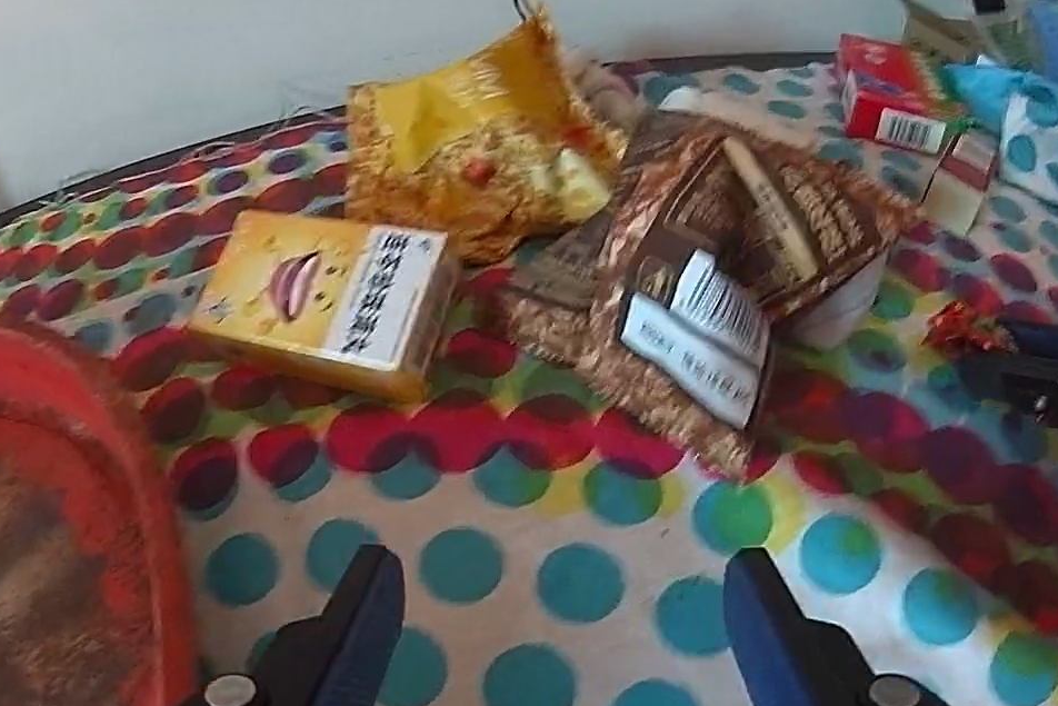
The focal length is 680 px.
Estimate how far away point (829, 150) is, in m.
0.335
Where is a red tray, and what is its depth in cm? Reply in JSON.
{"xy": [26, 461], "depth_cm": 20.5}
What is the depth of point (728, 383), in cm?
18.4
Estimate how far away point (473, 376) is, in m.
0.236
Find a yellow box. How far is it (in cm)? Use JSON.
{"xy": [335, 301], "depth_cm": 21.4}
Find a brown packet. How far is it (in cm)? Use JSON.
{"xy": [674, 341], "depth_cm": 19.1}
